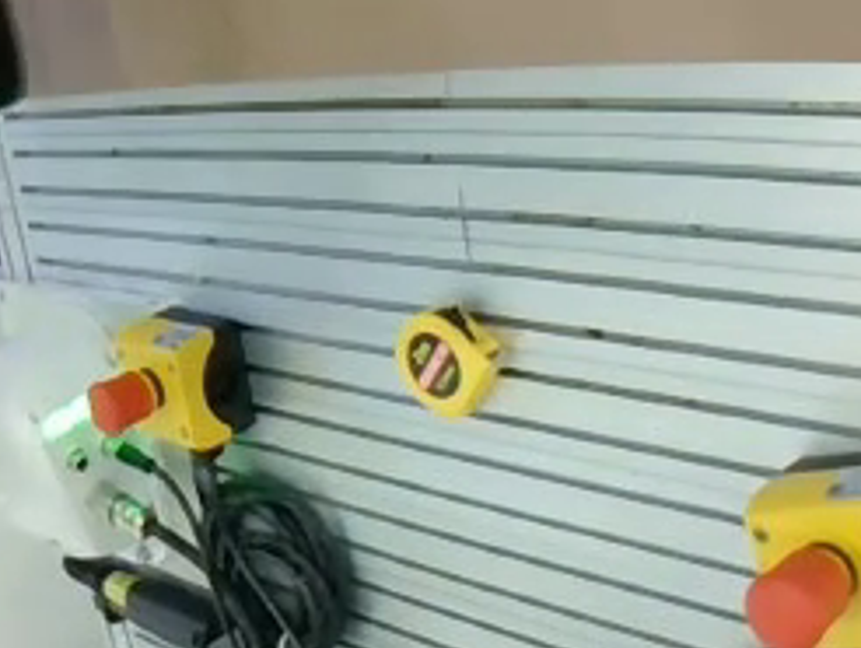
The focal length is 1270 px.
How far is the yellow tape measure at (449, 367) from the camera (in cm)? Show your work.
Real size: about 6.0 cm
Opposite edges: (449, 309), (449, 415)
Size in pixels = 415 - 309 = 106 px
Distance = focal length * real size / size in pixels = 1270 * 6.0 / 106 = 71.9 cm
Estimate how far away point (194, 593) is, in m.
1.020
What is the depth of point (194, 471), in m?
0.922
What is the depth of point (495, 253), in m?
0.683
